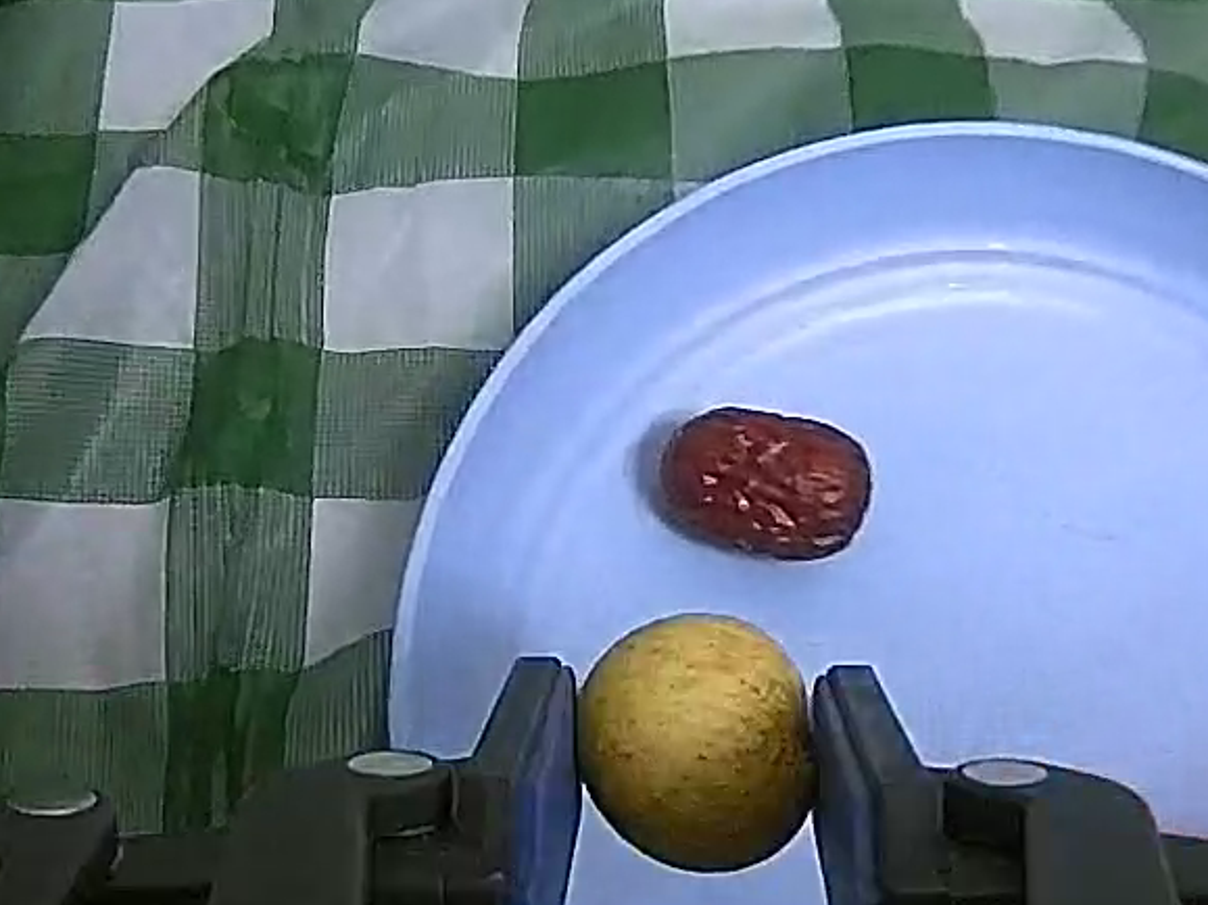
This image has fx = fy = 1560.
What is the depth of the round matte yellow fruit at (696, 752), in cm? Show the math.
Real span ≈ 2.3 cm
Endpoints: (696, 616), (696, 872)
Apparent span = 872 - 616 = 256 px
Distance from the camera = focal length × real span / apparent span = 1560 × 2.3 / 256 = 14.0 cm
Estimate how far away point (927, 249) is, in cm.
26.4
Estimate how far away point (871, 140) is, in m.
0.257
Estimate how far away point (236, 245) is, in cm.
25.7
